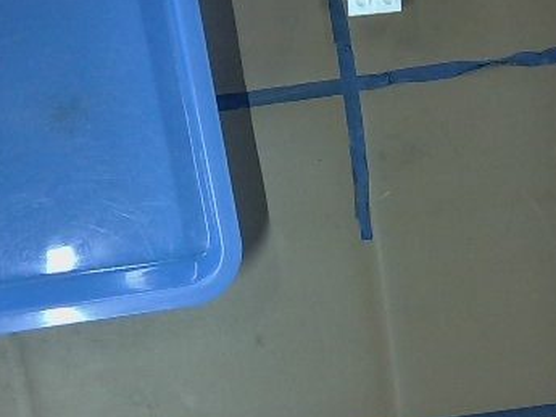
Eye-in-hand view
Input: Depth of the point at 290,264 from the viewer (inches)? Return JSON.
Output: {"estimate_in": 19.4}
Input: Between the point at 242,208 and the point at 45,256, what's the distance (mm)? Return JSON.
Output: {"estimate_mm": 132}
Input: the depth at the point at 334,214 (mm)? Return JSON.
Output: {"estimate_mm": 483}
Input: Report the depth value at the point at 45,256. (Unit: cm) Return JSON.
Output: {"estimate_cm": 50.4}
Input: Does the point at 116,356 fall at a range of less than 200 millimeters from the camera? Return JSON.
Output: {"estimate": false}
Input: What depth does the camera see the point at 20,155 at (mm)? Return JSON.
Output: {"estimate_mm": 490}
